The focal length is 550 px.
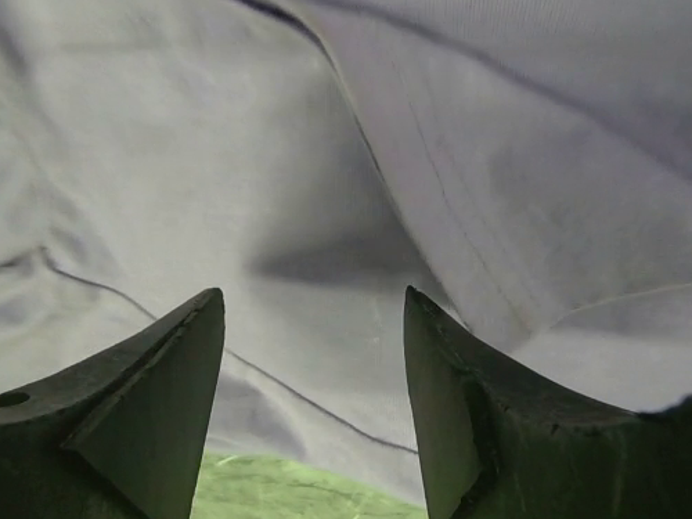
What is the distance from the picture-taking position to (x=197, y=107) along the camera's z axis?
0.486 ft

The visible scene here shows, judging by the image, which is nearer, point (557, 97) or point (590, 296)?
point (557, 97)

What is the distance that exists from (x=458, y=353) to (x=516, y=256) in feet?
0.220

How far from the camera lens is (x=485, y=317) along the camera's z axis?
0.169 metres

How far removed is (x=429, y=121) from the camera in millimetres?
140

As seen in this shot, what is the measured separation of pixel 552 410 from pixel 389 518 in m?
0.184

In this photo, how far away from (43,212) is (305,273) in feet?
0.296

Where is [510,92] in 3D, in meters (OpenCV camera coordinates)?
(0.040, -0.041, 0.132)

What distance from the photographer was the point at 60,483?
6.1 cm

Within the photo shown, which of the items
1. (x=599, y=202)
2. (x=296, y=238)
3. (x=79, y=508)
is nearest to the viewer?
(x=79, y=508)

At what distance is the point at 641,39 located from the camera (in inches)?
4.78

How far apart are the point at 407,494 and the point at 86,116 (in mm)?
181

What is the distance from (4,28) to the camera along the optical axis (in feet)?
0.474

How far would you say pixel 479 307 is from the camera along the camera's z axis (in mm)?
168

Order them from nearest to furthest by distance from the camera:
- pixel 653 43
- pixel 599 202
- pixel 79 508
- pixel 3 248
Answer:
pixel 79 508 → pixel 653 43 → pixel 599 202 → pixel 3 248

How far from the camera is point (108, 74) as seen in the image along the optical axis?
14.8cm

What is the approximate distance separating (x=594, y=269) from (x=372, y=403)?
0.089 metres

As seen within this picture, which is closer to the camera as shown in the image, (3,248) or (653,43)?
(653,43)

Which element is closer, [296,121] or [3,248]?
[296,121]

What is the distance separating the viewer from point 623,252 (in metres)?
0.150

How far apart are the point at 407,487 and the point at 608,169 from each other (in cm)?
14.5

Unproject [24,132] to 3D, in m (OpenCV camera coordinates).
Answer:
(-0.099, -0.039, 0.162)

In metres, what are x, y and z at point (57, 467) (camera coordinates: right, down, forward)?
(-0.032, 0.023, 0.060)
